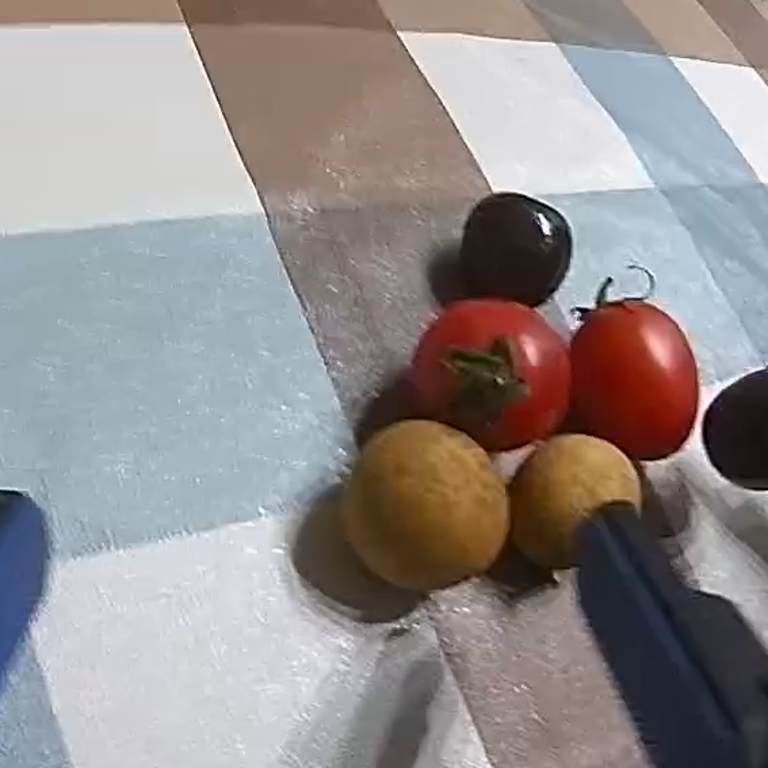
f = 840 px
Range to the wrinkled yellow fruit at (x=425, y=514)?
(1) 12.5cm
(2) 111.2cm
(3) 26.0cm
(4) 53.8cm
(1) 12.5cm
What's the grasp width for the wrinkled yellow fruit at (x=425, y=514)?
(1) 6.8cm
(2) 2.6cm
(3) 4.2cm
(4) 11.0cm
(2) 2.6cm
